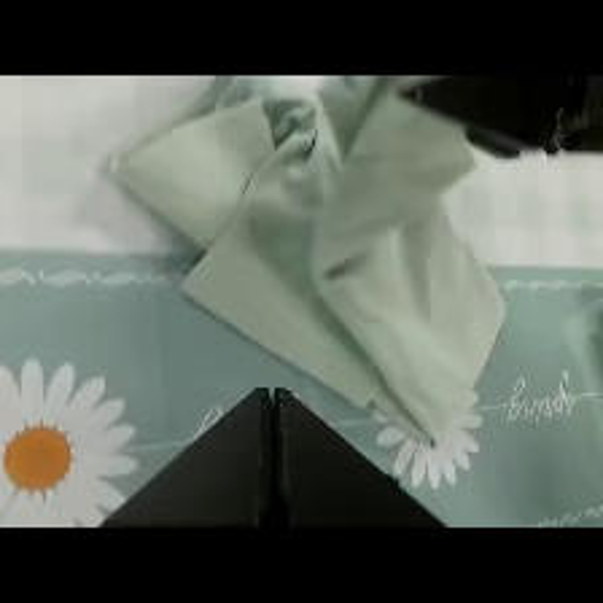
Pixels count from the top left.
true distance pixel column 214, row 327 to pixel column 36, row 265 ... 125 mm.
camera depth of pixel column 36, row 265 ... 405 mm.
foreground pick, pixel column 405, row 345 vs pixel column 103, row 205 ... Pixel column 103, row 205.
